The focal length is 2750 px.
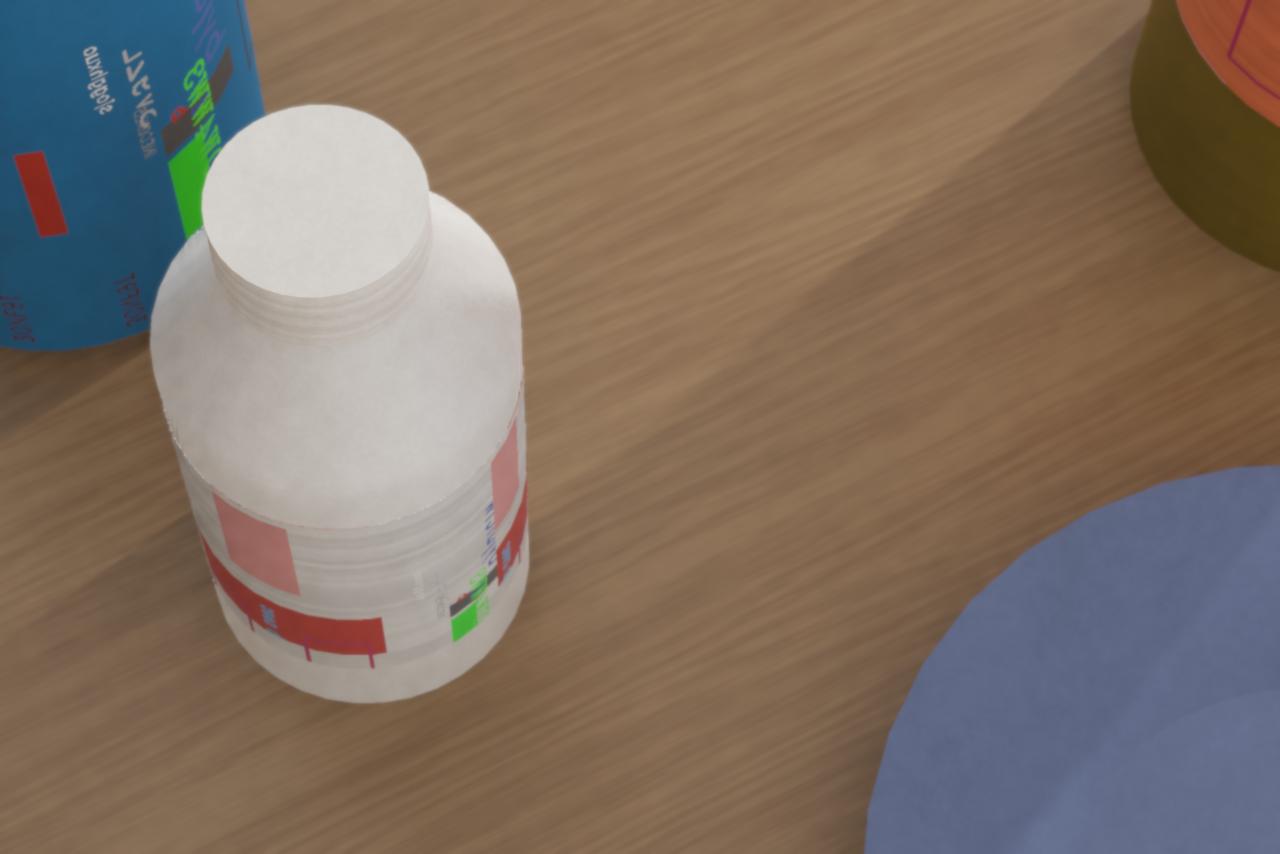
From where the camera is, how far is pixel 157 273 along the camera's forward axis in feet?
1.52

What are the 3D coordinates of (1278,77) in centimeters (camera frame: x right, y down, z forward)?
(10.5, -5.7, 45.1)

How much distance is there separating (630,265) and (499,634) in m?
0.08

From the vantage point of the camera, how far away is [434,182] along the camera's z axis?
49.8 cm

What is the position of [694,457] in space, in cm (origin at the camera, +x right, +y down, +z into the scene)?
(0.9, 0.5, 47.4)

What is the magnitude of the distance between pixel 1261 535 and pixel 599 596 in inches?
4.33

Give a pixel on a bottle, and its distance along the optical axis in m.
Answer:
[347,409], 0.375 m

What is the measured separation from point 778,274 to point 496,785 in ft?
0.35

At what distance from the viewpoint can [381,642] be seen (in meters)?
0.43

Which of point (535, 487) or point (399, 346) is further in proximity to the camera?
point (535, 487)

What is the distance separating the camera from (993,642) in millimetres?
440

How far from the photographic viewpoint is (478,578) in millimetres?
428

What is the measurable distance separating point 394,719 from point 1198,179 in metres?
0.17

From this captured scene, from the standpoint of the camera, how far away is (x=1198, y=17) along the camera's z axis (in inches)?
18.20

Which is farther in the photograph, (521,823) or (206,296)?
(521,823)

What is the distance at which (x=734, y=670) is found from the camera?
1.496 feet

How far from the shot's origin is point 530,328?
1.591 feet

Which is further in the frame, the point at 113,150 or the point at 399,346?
the point at 113,150
